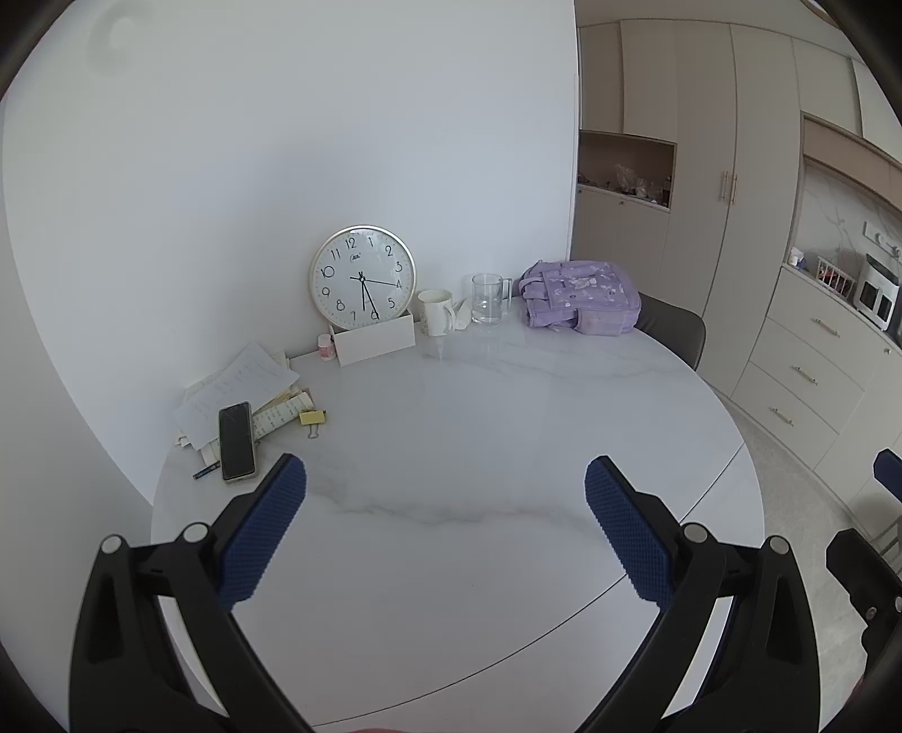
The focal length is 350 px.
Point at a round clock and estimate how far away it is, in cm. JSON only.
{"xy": [361, 273], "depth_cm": 73.5}
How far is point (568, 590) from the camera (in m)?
0.367
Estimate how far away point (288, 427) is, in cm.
63.7
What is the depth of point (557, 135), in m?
0.767
